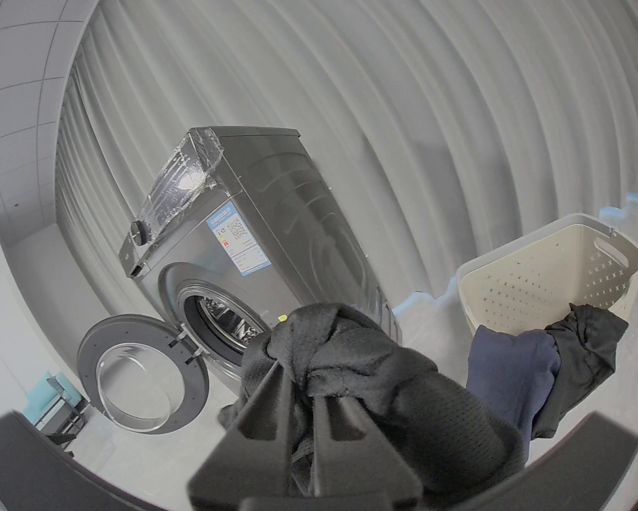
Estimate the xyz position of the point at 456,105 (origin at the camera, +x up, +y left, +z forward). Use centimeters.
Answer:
(49.7, -47.8, 55.3)

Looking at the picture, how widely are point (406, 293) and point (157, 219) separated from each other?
987 mm

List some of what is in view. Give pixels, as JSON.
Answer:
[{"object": "navy garment", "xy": [514, 378]}]

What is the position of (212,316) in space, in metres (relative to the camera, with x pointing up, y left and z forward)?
(-0.211, 0.355, 0.645)

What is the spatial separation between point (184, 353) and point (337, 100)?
3.252 ft

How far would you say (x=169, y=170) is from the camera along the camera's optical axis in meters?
0.284

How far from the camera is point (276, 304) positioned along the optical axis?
0.350 meters

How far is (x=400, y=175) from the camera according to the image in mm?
705

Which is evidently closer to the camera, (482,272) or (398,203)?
(482,272)

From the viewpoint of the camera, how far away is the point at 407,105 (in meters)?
0.597

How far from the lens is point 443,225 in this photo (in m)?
0.788

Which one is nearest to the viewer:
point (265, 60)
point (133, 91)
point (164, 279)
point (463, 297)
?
point (463, 297)

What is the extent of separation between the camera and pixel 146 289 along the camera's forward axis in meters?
0.530

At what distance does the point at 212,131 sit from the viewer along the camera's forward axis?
26.7 cm

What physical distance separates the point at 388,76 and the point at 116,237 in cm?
225.0

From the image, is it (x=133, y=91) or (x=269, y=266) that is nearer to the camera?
(x=269, y=266)

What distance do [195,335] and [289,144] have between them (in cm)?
62.4

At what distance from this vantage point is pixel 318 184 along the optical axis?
569 mm
